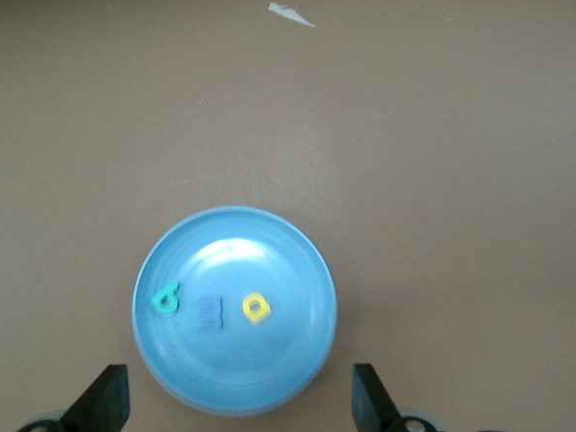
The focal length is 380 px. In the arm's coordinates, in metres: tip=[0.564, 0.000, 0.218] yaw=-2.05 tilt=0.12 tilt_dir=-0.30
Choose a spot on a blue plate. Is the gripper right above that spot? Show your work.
Blue plate: pixel (235, 303)
Going straight down, the gripper lands at: (260, 295)
Error right in the image ≈ -0.027 m
Error up in the image ≈ -0.007 m
Image right, in the arm's axes = (cos(yaw), sin(yaw)) = (cos(-2.05), sin(-2.05)) = (-0.461, -0.887)
Image up, in the arm's axes = (-sin(yaw), cos(yaw)) = (0.887, -0.461)
Move = error right × image right + error up × image up = -0.027 × (-0.461, -0.887) + (-0.007) × (0.887, -0.461) = (0.006, 0.027) m
New position = tip + move = (0.564, 0.000) + (0.006, 0.027) = (0.570, 0.027) m
Distance to move = √(0.006² + 0.027²) = 0.028 m
Lined up (within 0.02 m)? 0.028 ≥ 0.02, so no
